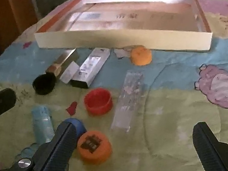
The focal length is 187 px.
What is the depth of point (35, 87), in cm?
22.2
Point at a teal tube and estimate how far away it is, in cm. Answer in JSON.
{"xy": [41, 123], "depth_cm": 17.6}
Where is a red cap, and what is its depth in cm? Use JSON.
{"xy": [98, 101], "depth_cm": 19.8}
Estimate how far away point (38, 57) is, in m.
0.290
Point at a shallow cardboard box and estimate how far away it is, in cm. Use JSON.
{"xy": [121, 42], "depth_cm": 28.2}
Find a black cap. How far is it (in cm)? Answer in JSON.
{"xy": [43, 84], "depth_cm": 22.3}
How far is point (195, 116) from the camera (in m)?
0.183
